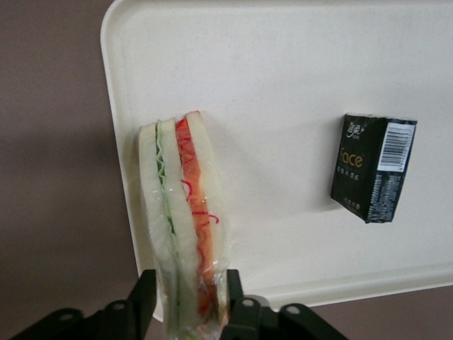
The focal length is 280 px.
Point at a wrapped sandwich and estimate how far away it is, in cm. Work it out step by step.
Location: (185, 205)
Opposite edges: (149, 235), (227, 221)
Size in pixels = sqrt((227 - 149)^2 + (235 - 221)^2) = 79 px
Actual size ≈ 4.3 cm
Distance from the camera = focal length * actual size / size in pixels = 280 * 4.3 / 79 = 15.2 cm
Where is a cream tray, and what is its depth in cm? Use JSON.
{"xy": [283, 85], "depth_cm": 21.4}
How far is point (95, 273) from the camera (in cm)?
23.4
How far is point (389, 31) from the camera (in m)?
0.214
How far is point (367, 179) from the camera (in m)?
0.195
